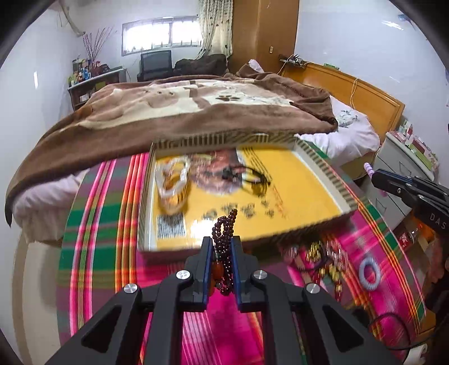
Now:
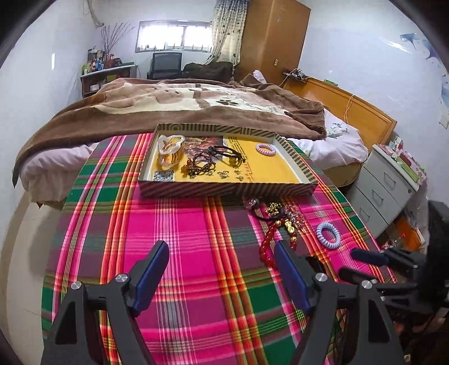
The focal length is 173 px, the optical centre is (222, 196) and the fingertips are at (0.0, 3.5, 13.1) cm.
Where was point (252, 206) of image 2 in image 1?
[293, 258]
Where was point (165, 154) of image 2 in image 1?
[168, 196]
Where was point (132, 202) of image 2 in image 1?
[136, 270]
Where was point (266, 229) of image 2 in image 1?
[310, 283]
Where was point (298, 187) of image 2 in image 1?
[340, 218]
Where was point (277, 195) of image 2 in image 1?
[317, 230]
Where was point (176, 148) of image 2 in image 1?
[182, 184]
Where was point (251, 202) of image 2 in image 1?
[290, 252]
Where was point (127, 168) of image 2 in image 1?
[122, 214]
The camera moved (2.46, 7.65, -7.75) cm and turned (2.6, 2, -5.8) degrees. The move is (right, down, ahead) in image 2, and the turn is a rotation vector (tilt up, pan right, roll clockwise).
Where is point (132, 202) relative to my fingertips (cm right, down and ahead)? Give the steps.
Match in image 1: (136, 270)
Lens distortion: too large to triangulate
Estimated depth ≈ 24.3 cm
Right of the camera ≈ -14.1 cm
Down from the camera ≈ 0.9 cm
Offset = (right, down, depth) - fingertips = (-14.1, 0.9, 24.3) - (0.0, 3.5, 13.1) = (-14.1, -2.6, 11.2) cm
Would the fingertips close on that exact spot? no
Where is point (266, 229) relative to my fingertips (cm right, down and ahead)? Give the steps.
Match in image 1: (310, 283)
Lens distortion: too large to triangulate
Estimated depth ≈ 25.2 cm
Right of the camera ≈ 6.7 cm
Down from the camera ≈ 4.9 cm
Offset = (right, down, depth) - fingertips = (6.7, 4.9, 25.2) - (0.0, 3.5, 13.1) = (6.7, 1.4, 12.1) cm
Would the fingertips close on that exact spot? no
